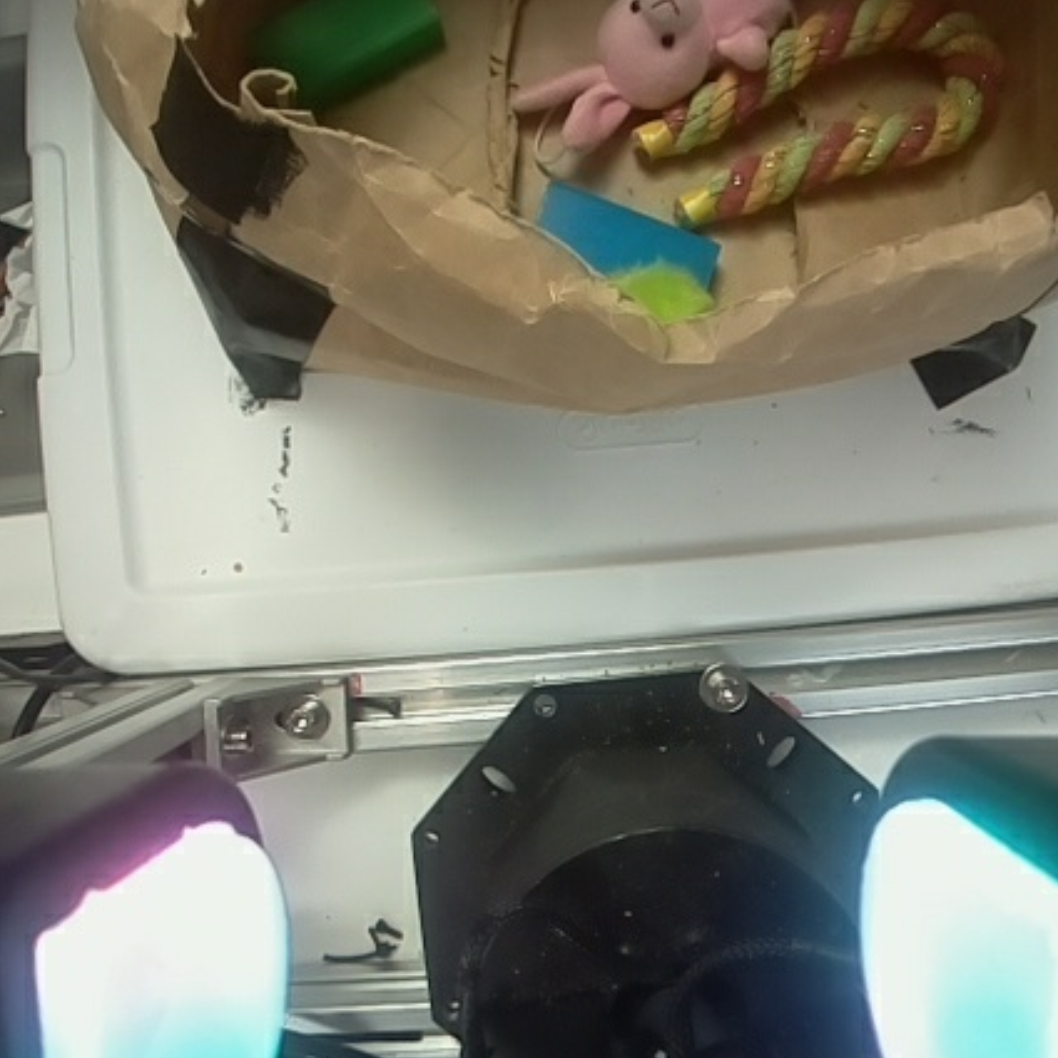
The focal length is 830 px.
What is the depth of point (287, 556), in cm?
29.0
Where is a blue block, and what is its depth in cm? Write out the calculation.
Pixel: (613, 240)
Edges: (541, 213), (711, 277)
Apparent span = √((711 − 541)² + (277 − 213)²) = 182 px
True span ≈ 6.1 cm
Depth = focal length × true span / apparent span = 830 × 6.1 / 182 = 27.8 cm
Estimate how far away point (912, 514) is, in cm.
28.0
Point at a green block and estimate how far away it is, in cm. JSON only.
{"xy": [364, 28], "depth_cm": 27.7}
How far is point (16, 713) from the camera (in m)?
0.308
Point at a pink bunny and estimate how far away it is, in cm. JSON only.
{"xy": [708, 3], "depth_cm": 25.7}
